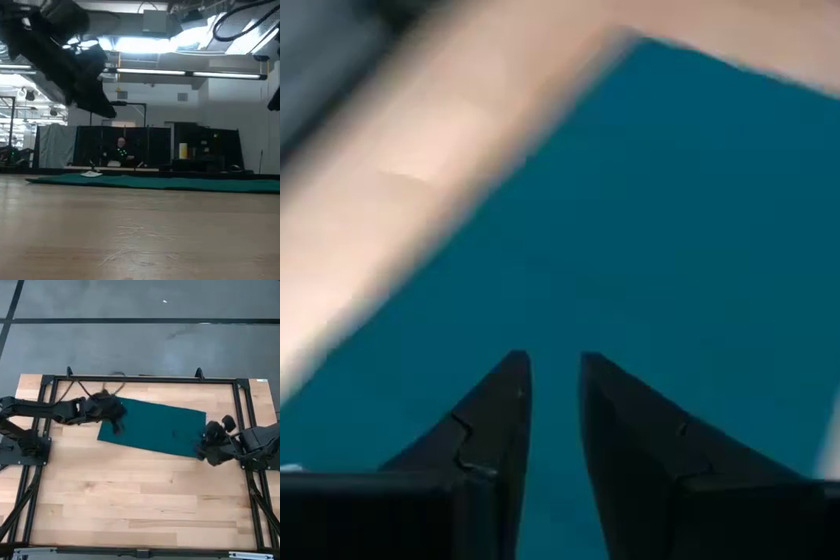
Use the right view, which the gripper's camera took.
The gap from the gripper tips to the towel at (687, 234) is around 0.222 meters.
